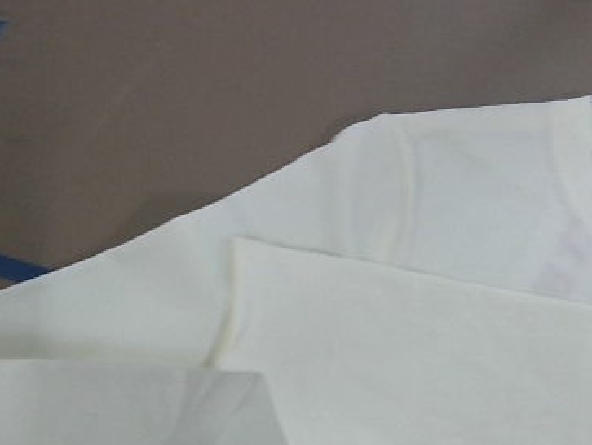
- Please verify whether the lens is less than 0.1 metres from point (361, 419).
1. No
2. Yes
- 1.
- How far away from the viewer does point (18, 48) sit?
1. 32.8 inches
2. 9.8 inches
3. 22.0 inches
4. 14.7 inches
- 4.
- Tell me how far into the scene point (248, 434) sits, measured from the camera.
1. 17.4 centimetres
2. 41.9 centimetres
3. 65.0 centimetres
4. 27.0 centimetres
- 4.
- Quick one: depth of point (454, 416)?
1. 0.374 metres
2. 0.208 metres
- 1.
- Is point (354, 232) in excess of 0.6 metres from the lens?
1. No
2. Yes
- 1.
